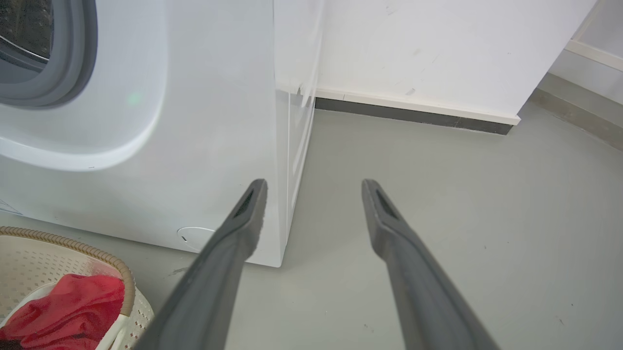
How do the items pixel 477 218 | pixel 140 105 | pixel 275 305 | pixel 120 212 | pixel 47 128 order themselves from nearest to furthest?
1. pixel 140 105
2. pixel 47 128
3. pixel 120 212
4. pixel 275 305
5. pixel 477 218

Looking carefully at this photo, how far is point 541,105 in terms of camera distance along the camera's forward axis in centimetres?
100.6

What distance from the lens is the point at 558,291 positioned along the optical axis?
460 mm

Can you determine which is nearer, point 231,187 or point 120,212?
point 231,187

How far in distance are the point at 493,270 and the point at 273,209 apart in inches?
19.53

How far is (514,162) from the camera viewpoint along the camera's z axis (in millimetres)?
725

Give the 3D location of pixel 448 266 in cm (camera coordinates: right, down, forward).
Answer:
(28.9, 19.5, 48.8)

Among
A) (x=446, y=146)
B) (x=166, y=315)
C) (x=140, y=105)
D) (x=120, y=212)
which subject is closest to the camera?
(x=166, y=315)

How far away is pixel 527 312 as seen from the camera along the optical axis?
0.429 m

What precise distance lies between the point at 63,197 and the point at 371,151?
68.5 centimetres

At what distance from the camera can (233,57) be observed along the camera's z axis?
0.535 feet

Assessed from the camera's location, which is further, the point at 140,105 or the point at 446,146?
the point at 446,146

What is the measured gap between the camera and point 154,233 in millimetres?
403

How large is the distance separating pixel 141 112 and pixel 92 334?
28.3cm

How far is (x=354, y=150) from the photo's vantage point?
722mm

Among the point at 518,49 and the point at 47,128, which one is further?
the point at 518,49

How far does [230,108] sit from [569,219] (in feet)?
2.817

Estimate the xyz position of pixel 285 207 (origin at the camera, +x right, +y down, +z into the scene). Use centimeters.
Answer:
(-3.7, 5.4, 36.5)

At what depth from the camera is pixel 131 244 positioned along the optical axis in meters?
0.464

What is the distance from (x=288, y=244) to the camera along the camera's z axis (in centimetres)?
50.5

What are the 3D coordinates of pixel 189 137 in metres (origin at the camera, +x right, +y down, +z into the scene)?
(-0.113, -0.033, 0.223)

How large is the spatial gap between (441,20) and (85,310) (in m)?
0.917

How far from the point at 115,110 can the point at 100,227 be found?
306 millimetres
